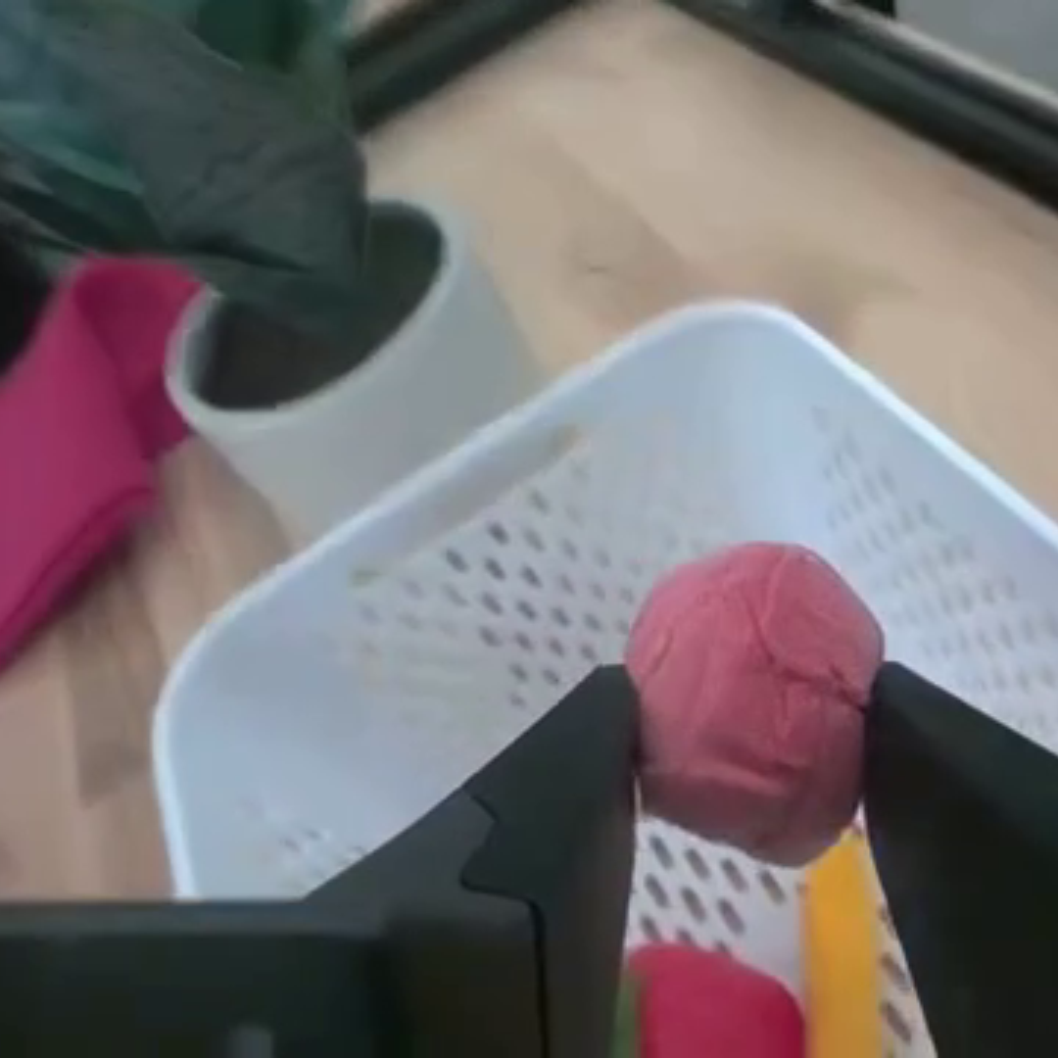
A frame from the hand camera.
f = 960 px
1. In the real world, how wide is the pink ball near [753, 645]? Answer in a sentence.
Width-wise, the pink ball near [753, 645] comes in at 0.024 m.
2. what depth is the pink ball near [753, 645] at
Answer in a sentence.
Along the camera's viewing axis, the pink ball near [753, 645] is 0.097 m out.
